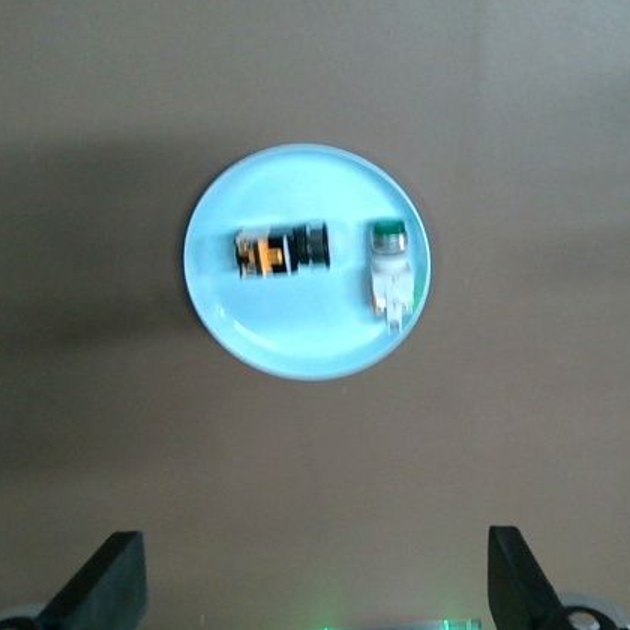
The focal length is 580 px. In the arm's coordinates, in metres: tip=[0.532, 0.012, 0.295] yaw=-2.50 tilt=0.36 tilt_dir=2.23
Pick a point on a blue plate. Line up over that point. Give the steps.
Blue plate: pixel (303, 326)
Going straight down, the gripper lands at: (338, 228)
Gap right in the image ≈ -0.030 m
Gap up in the image ≈ -0.081 m
Image right, in the arm's axes = (cos(yaw), sin(yaw)) = (cos(-2.50), sin(-2.50)) = (-0.801, -0.598)
Image up, in the arm's axes = (-sin(yaw), cos(yaw)) = (0.598, -0.801)
Move = gap right · image right + gap up · image up = -0.030 · (-0.801, -0.598) + (-0.081) · (0.598, -0.801) = (-0.024, 0.083) m
Goal = tip + move = (0.532, 0.012) + (-0.024, 0.083) = (0.508, 0.095) m
Length of the move = √((-0.024)² + 0.083²) = 0.086 m
Lined up already (within 0.02 m)? 0.086 ≥ 0.02, so no
